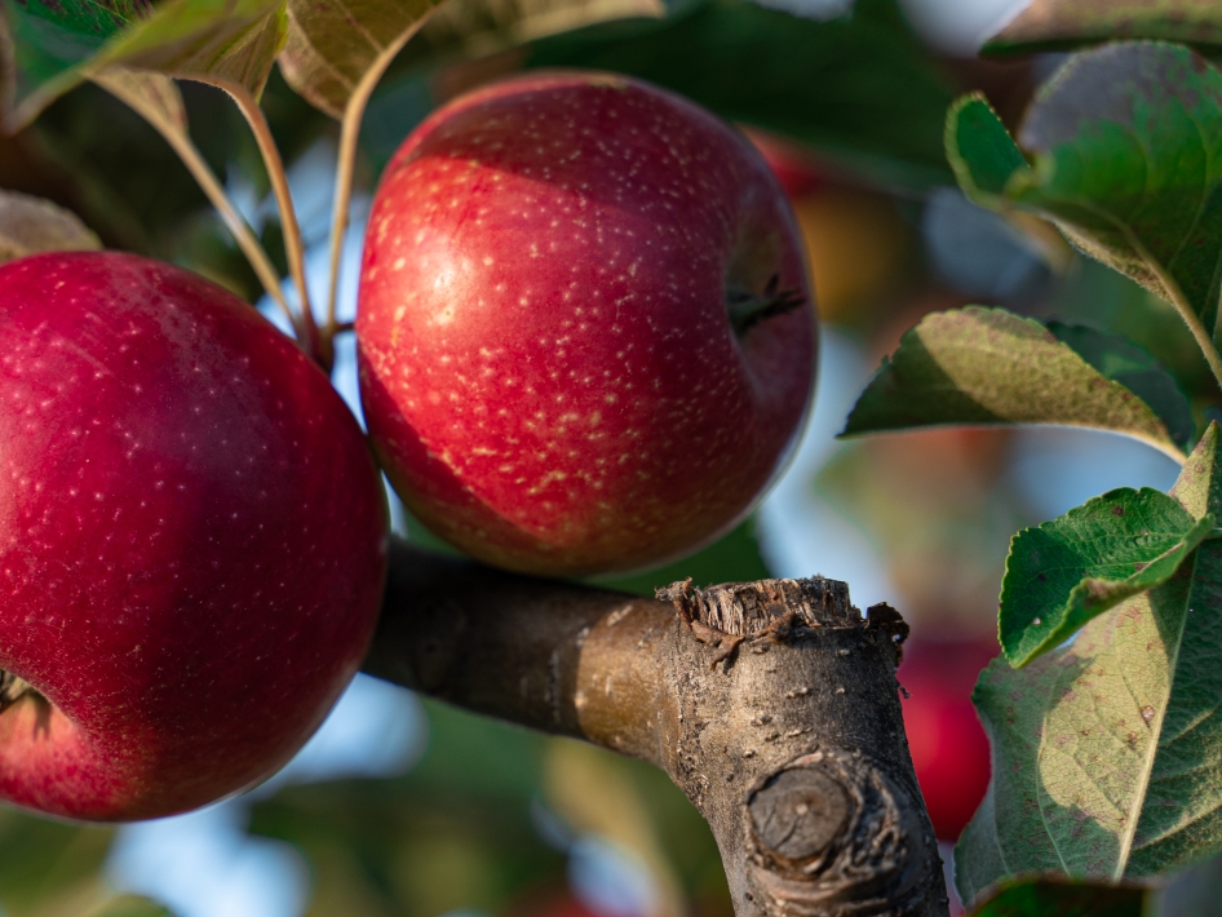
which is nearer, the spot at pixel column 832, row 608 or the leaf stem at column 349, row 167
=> the spot at pixel column 832, row 608
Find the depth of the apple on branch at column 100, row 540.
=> 9.6 in
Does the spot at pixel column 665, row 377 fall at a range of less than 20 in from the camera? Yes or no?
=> yes
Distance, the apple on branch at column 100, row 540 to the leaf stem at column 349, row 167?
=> 3.0 in
